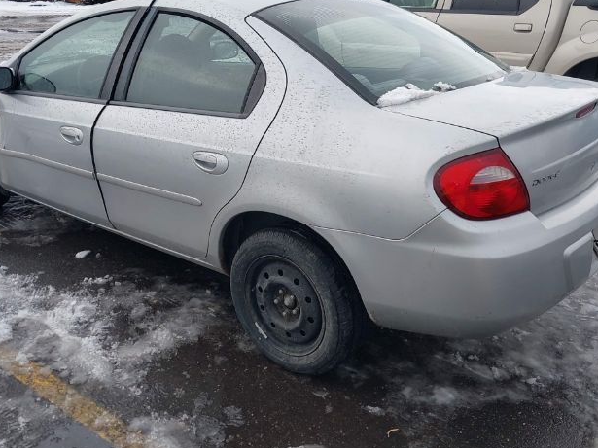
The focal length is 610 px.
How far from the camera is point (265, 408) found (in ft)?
8.39

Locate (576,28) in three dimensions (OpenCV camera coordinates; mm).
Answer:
(2315, -1637, 5123)

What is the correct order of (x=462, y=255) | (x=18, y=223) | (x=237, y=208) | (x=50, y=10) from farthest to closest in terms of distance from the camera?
(x=50, y=10)
(x=18, y=223)
(x=237, y=208)
(x=462, y=255)

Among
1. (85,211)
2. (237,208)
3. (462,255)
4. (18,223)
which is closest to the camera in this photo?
(462,255)

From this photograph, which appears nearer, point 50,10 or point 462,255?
point 462,255

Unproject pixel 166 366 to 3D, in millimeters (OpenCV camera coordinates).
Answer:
(-608, 655, 2786)

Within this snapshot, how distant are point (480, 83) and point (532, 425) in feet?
4.89

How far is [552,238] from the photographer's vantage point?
2257 millimetres

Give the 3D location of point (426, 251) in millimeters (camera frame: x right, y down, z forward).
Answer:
(454, 96, 2196)

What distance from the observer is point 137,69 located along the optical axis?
308 centimetres

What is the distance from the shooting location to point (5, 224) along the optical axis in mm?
4293

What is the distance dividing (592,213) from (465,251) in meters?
0.69

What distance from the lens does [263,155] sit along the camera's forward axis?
249 cm

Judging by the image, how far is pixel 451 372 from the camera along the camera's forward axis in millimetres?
2802

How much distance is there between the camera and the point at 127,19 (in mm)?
3216

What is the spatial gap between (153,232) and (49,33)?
60.8 inches

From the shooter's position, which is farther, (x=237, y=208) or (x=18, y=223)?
(x=18, y=223)

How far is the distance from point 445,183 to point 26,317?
2266mm

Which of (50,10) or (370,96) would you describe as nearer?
(370,96)

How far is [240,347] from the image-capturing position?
2960mm

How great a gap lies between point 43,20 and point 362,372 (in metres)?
18.1

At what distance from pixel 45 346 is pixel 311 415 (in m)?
1.34

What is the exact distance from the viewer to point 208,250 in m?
2.89
